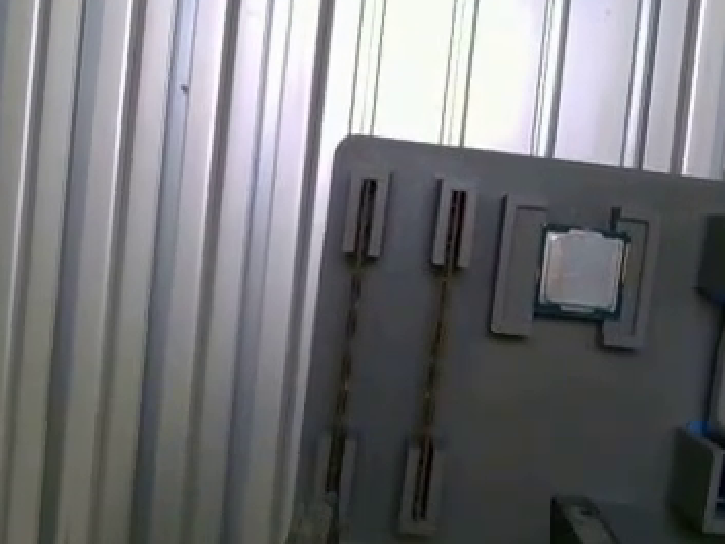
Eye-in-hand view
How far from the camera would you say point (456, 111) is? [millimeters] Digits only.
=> 344
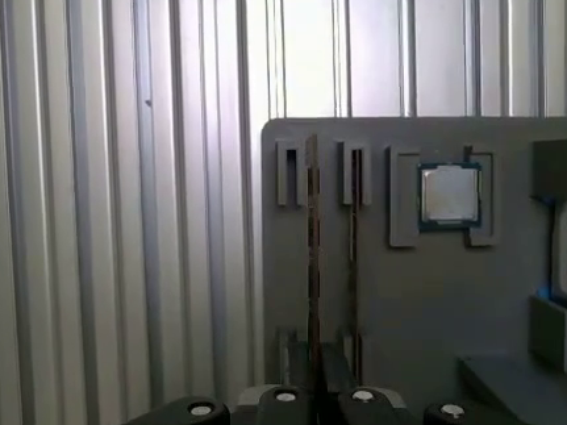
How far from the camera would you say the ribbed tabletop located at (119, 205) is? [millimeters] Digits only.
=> 307
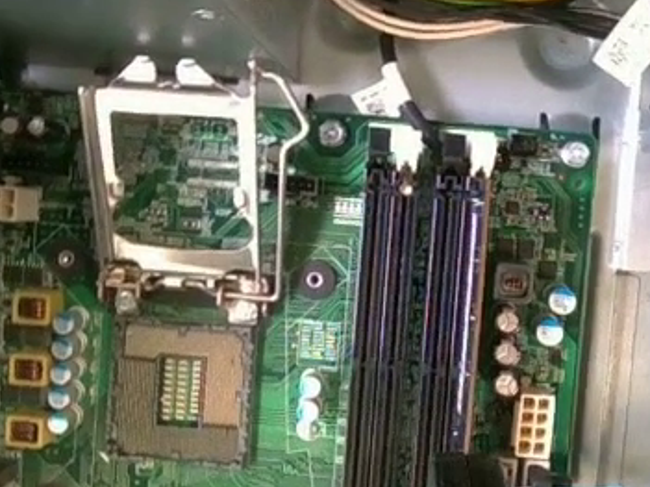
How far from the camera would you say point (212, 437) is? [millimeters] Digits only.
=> 224
